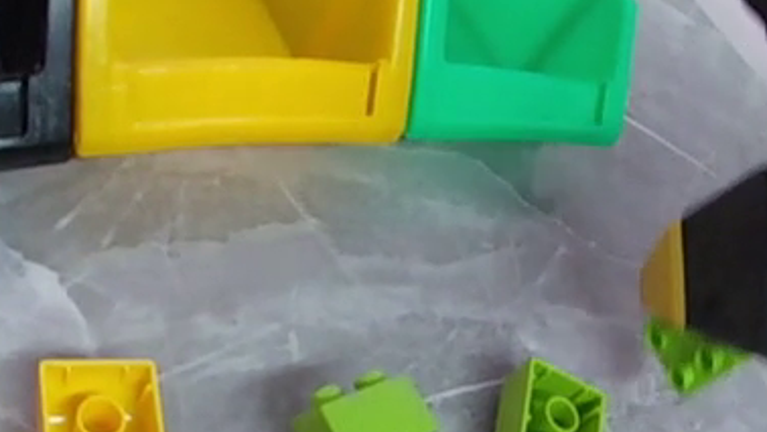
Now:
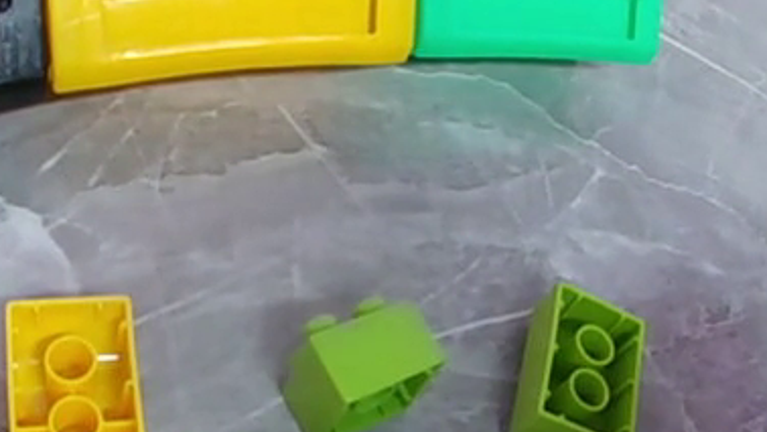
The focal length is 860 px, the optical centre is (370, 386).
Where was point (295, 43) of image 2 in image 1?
[300, 122]
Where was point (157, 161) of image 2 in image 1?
[165, 225]
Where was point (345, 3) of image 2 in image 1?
[347, 85]
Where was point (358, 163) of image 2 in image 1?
[347, 236]
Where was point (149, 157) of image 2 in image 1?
[157, 221]
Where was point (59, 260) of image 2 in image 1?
[76, 318]
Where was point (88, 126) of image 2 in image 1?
[100, 187]
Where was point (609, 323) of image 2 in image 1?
[574, 394]
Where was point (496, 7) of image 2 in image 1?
[481, 93]
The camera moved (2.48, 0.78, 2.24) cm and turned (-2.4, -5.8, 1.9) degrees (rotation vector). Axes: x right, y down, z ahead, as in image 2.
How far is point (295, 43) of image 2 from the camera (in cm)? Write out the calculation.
In image 1: (300, 122)
Lens distortion: too large to triangulate
Estimated depth ≈ 25.0 cm
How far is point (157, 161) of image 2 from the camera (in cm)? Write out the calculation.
In image 1: (165, 225)
Lens distortion: too large to triangulate
Estimated depth ≈ 25.5 cm
